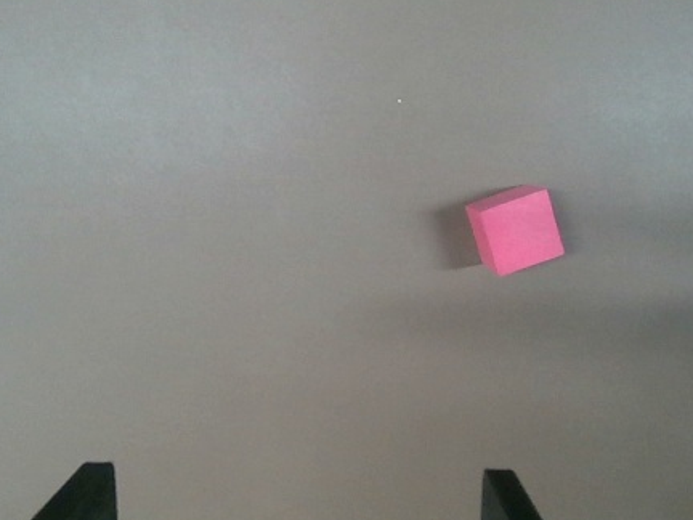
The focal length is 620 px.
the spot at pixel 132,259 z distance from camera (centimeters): 59.1
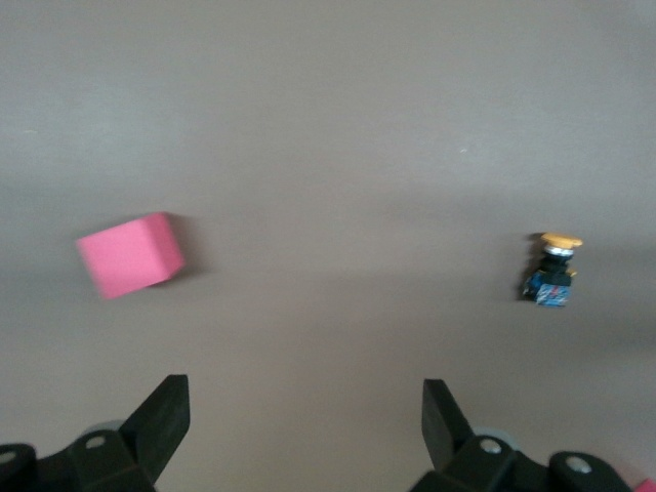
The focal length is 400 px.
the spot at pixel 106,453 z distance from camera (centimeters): 9.9
